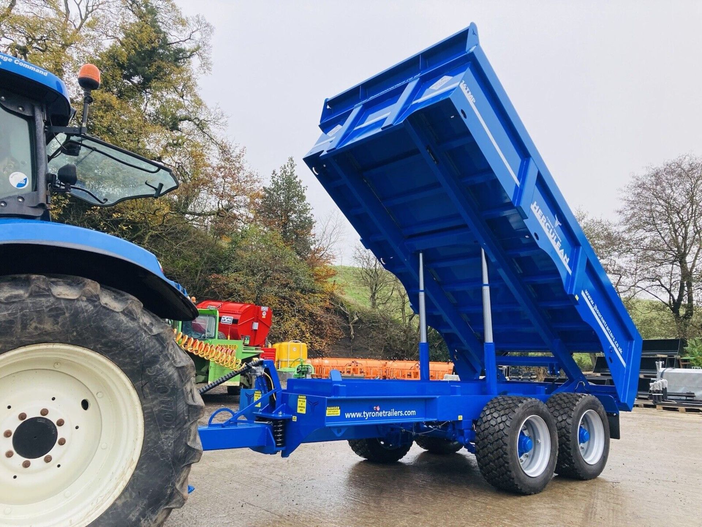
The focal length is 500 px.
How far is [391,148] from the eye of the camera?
486 cm

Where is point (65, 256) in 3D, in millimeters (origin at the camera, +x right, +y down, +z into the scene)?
(-1412, -33, 2463)

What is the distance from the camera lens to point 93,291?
236 cm

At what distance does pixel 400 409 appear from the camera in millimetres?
4340

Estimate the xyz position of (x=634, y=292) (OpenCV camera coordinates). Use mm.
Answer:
(13199, 1336, 23172)

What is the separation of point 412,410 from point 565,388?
8.30 feet

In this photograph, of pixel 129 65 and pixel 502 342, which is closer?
pixel 502 342

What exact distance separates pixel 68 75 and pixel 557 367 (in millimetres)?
16911

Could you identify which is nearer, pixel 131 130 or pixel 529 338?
pixel 529 338

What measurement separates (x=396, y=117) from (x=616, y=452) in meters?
6.03

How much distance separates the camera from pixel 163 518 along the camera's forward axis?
2.44 meters

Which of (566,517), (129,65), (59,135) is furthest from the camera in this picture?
(129,65)

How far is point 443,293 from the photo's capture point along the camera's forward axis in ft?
20.0

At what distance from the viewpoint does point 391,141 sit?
4.80 meters

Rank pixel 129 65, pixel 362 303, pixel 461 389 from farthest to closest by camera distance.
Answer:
pixel 362 303, pixel 129 65, pixel 461 389

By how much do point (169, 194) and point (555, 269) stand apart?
54.4 feet

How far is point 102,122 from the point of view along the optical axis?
16078 mm

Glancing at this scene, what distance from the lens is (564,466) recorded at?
5.19 m

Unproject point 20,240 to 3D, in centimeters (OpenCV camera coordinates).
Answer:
(-146, -10, 219)

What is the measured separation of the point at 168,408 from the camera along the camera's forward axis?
2.50 metres

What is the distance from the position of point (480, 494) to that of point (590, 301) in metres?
2.31

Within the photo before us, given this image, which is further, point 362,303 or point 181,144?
point 362,303

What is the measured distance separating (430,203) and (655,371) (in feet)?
44.3
